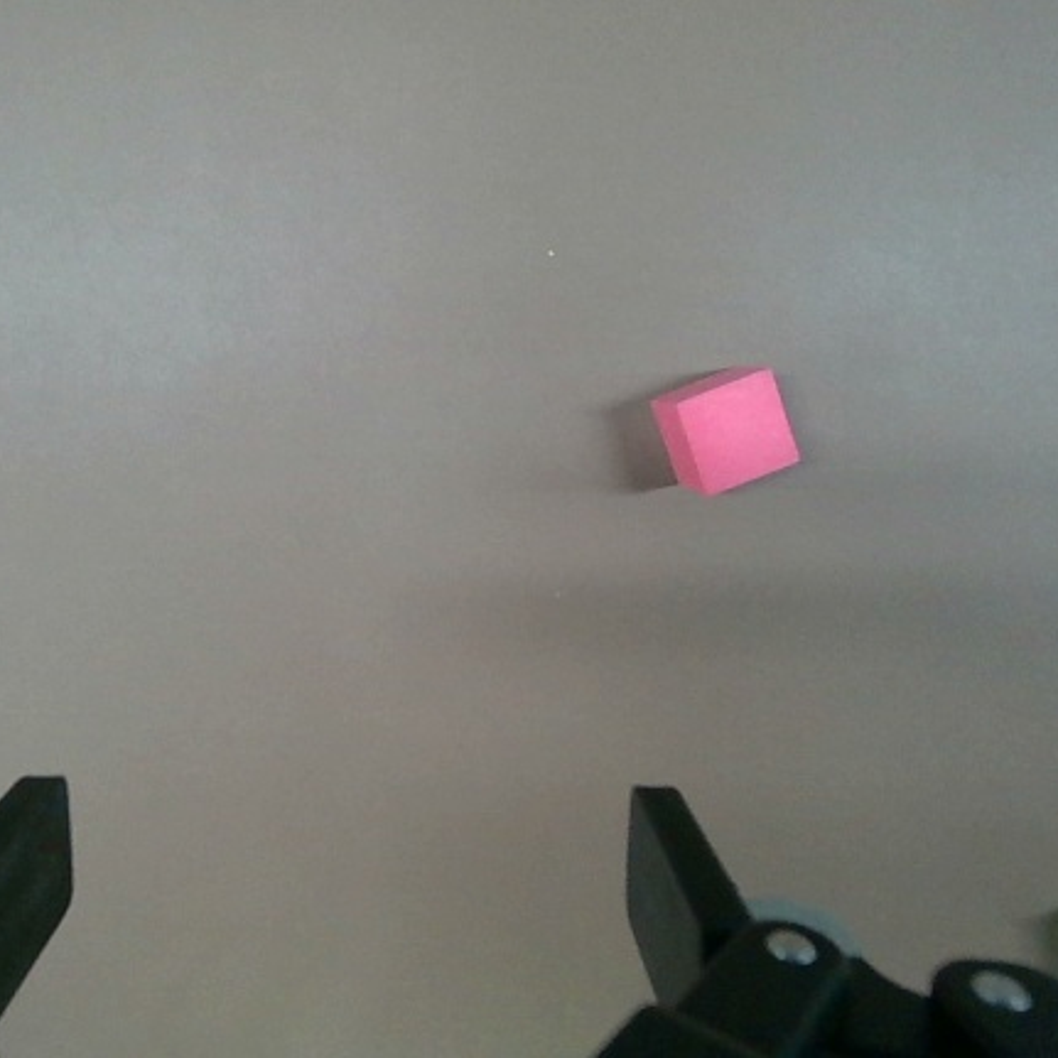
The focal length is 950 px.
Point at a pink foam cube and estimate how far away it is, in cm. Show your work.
Pixel: (727, 433)
Edge pixels: (668, 452), (785, 408)
Size in pixels = sqrt((785 - 668)**2 + (452 - 408)**2) = 125 px
Physical size ~ 7.3 cm
Distance = focal length * physical size / size in pixels = 950 * 7.3 / 125 = 55.5 cm
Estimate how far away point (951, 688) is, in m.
0.64
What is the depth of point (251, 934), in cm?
66.6
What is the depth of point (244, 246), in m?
0.61
